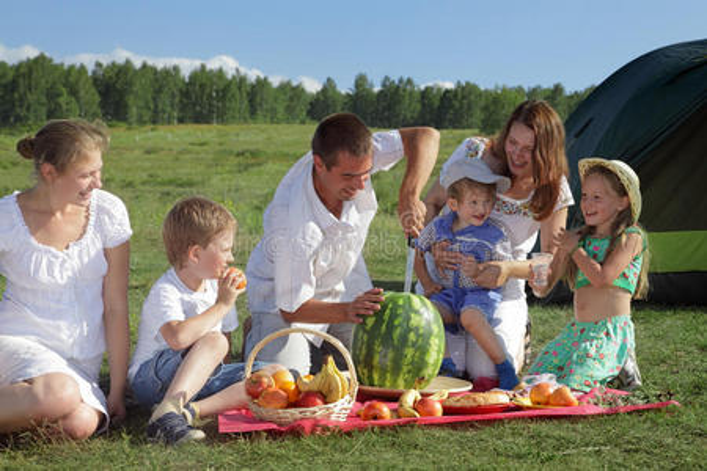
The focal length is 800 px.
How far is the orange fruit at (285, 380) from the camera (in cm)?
417.6
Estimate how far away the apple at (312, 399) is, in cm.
405.1
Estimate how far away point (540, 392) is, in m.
4.50
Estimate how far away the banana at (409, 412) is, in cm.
422.3
